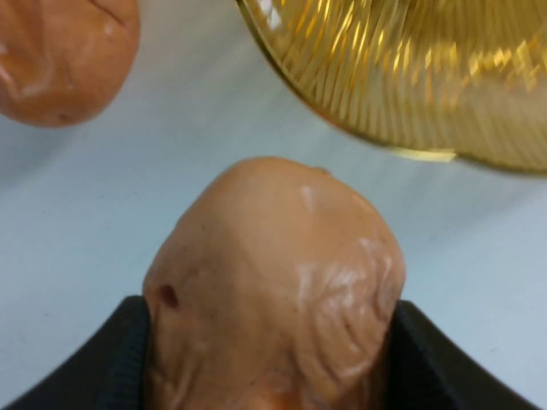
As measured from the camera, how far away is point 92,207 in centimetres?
23.5

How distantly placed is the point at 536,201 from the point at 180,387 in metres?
0.19

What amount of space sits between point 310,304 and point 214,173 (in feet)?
0.48

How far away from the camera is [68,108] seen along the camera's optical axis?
173 millimetres

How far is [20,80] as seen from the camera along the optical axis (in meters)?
0.16

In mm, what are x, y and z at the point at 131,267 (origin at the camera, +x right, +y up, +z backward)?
(-68, -30, -243)

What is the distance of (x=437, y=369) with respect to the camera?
3.35 inches

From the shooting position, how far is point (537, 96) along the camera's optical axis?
0.20 m

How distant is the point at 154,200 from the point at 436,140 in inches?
4.84

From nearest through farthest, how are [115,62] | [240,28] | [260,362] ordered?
[260,362]
[115,62]
[240,28]

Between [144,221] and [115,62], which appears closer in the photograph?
[115,62]

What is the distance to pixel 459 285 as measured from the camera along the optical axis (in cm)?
24.1

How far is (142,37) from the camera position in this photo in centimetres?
20.9

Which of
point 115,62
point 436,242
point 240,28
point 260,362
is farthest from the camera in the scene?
point 436,242

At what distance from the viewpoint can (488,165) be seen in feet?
0.61

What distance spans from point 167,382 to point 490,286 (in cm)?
19.0

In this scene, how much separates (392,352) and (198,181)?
0.486 ft

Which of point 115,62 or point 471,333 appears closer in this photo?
point 115,62

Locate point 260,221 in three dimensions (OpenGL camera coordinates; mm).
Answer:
(-2, -3, -92)

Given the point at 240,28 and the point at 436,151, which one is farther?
the point at 240,28

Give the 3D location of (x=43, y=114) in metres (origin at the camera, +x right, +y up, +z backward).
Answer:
(-0.077, 0.030, -0.171)

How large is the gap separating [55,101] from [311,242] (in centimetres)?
11.7

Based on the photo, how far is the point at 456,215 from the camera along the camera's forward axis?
230mm
